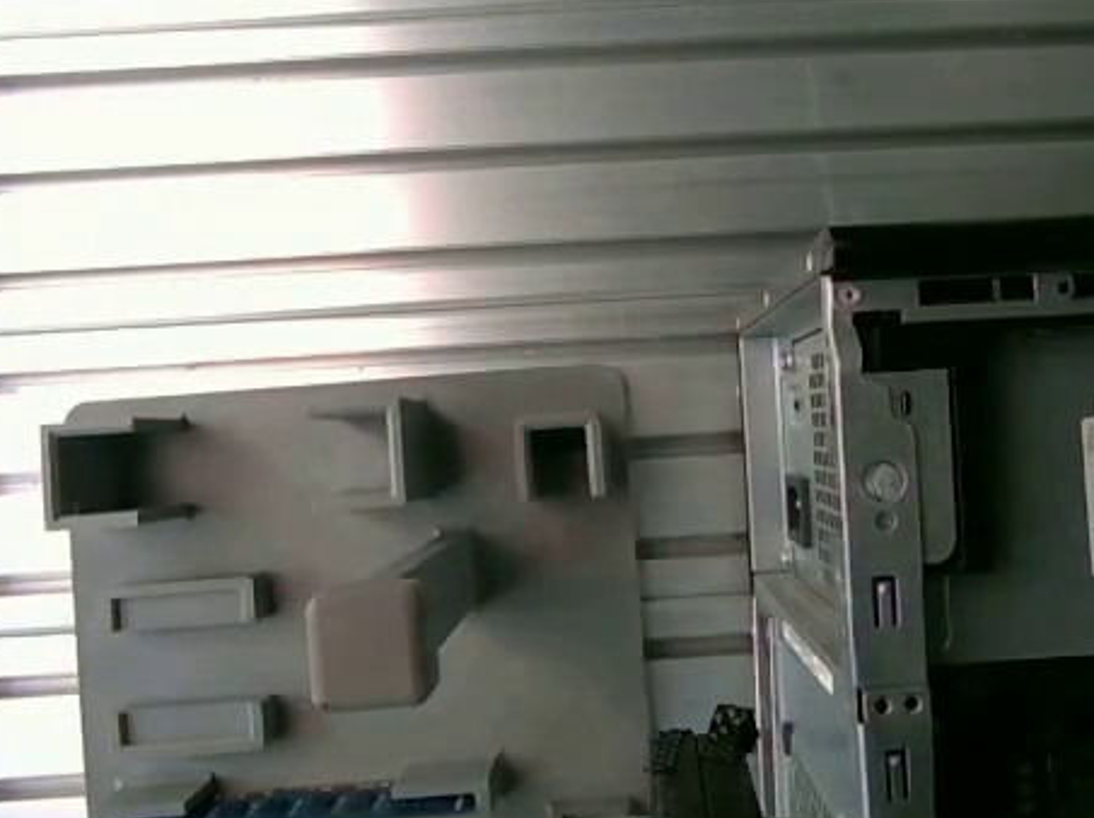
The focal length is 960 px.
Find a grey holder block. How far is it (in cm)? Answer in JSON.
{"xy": [380, 628], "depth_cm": 23.3}
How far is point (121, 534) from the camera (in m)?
0.368
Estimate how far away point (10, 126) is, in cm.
38.1
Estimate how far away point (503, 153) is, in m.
0.383
